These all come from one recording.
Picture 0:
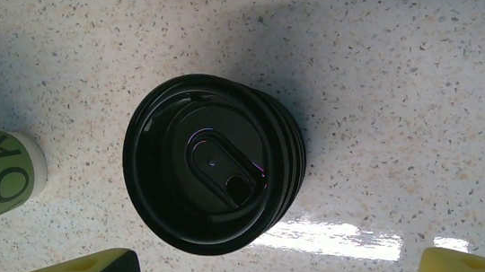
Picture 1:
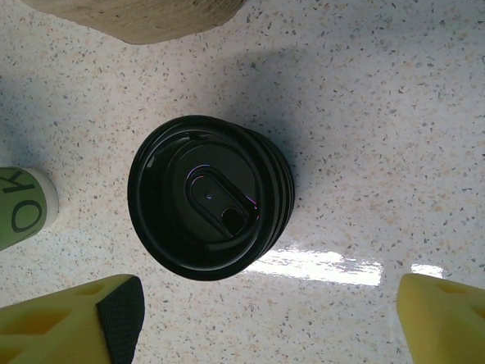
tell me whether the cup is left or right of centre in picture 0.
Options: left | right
left
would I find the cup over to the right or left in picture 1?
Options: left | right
left
